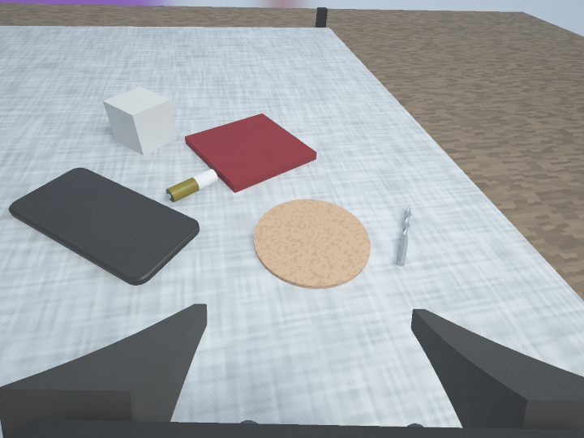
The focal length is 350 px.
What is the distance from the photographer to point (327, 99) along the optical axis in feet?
1.68

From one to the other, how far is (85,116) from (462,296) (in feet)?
1.53

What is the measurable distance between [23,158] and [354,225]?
0.35m

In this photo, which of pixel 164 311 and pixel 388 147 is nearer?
pixel 164 311

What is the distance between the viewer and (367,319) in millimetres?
253

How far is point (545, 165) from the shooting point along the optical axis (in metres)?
2.04

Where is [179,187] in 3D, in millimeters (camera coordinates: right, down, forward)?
(-106, -29, 325)

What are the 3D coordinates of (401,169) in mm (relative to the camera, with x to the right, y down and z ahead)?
(125, -57, 394)

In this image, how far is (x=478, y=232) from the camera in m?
0.33

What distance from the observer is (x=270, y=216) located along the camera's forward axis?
31.8cm

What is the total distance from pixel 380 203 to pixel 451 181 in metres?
0.10

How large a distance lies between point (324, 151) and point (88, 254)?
0.27m

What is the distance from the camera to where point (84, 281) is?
0.26 metres

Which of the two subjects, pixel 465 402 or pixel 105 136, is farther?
pixel 105 136

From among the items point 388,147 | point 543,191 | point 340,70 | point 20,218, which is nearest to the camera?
point 20,218

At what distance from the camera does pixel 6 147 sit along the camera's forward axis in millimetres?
377

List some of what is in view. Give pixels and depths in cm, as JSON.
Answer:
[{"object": "battery", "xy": [191, 185], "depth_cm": 33.1}, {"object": "cube", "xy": [141, 120], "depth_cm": 35.9}, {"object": "coaster", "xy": [311, 243], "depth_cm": 29.8}, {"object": "tile", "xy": [249, 151], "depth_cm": 38.4}, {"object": "phone", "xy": [107, 224], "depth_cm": 29.3}]

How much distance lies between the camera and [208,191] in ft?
1.13
